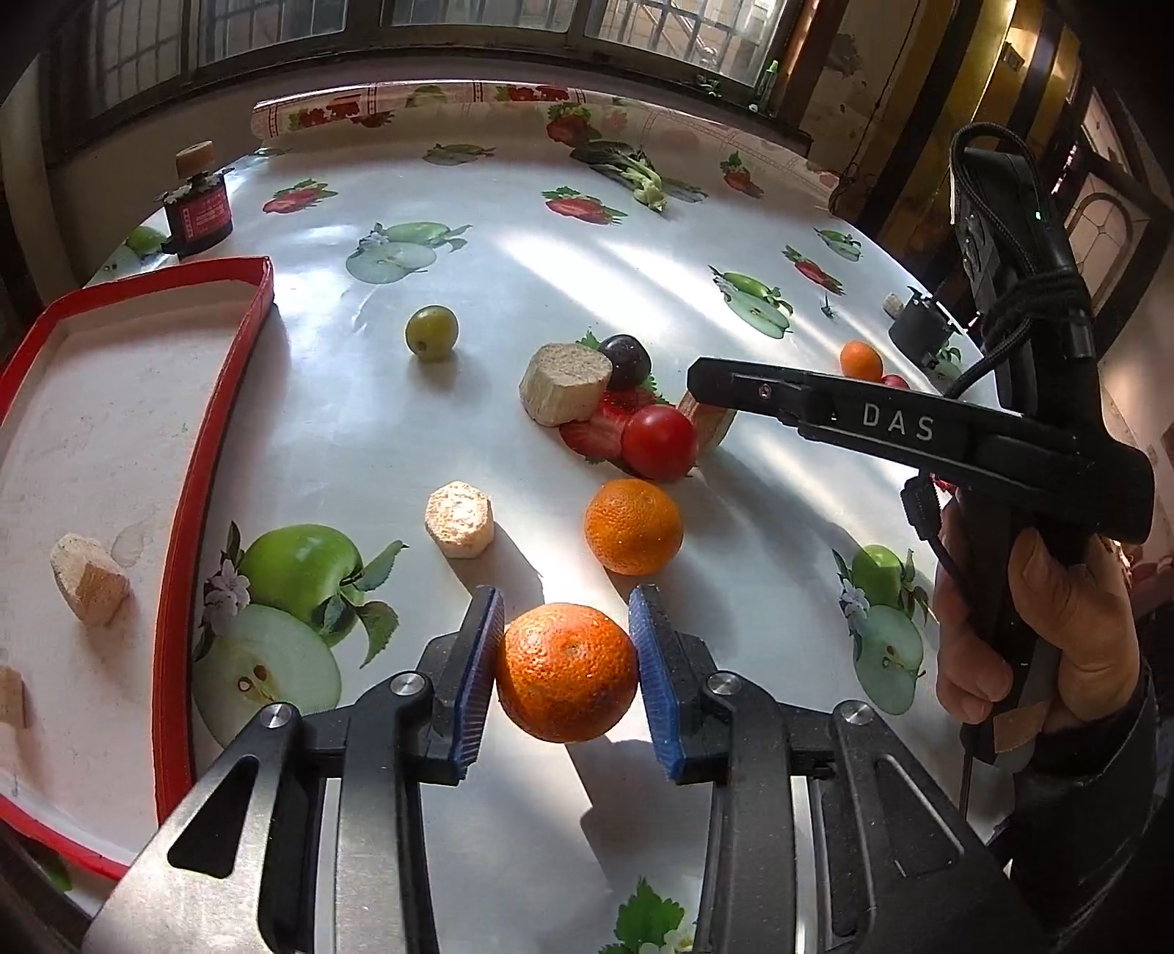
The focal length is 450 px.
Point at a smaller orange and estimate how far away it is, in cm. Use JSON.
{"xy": [633, 528], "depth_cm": 14.7}
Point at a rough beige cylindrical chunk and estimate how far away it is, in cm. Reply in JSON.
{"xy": [458, 514], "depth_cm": 14.9}
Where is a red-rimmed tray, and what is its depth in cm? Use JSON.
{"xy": [193, 316], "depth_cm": 19.4}
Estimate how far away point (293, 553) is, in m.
0.145
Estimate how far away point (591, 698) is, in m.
0.094
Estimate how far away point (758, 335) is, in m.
0.289
